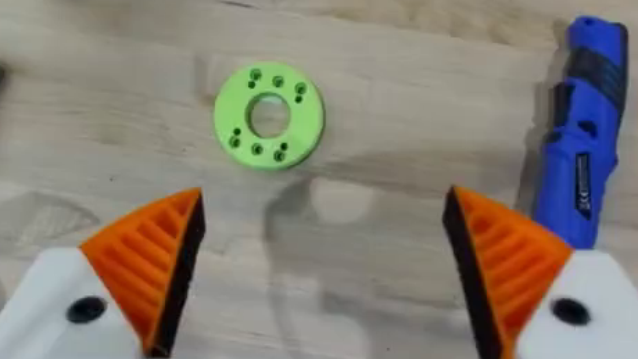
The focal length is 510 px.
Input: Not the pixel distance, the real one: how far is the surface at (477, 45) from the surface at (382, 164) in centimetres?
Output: 12.9 cm
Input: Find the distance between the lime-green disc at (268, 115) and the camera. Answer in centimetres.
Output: 42.9 cm
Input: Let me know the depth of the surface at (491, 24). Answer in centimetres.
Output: 42.7 cm
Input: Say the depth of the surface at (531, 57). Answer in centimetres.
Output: 42.6 cm
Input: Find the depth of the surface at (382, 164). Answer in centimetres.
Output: 42.7 cm
